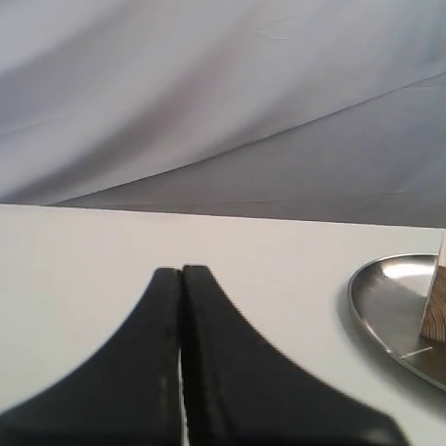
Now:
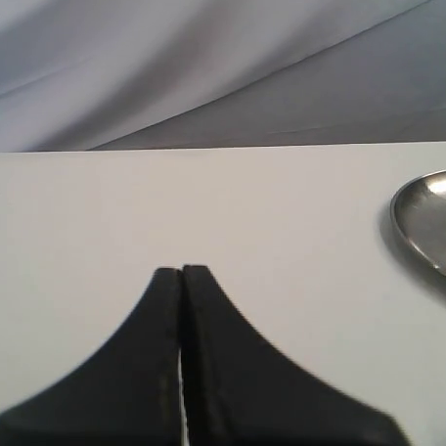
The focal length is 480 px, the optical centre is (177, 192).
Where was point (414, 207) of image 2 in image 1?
[370, 289]
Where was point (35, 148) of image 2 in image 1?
[5, 198]
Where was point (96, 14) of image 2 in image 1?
[78, 74]
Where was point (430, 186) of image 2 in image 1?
[385, 269]
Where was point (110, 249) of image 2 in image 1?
[69, 312]
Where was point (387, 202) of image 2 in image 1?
[345, 282]
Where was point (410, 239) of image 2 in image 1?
[365, 320]
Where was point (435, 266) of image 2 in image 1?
[387, 350]
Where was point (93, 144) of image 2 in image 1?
[62, 198]
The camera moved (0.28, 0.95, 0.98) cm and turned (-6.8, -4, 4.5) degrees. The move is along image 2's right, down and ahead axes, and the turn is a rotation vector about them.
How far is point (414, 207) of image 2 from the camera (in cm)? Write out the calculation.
In image 1: (370, 289)
Lens distortion: small
With the camera's turn undone = (370, 289) rotated by (6.8, 4, -4.5) degrees = (412, 216)
Disparity in y = 216 - 207 = 9 px, too small to triangulate
Depth by eye ≈ 51.1 cm
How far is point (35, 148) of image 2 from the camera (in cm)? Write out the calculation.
In image 1: (5, 198)
Lens distortion: small
With the camera's turn undone = (5, 198) rotated by (6.8, 4, -4.5) degrees = (40, 153)
Disparity in x = 40 - 35 = 5 px, too small to triangulate
Depth by eye ≈ 113.3 cm
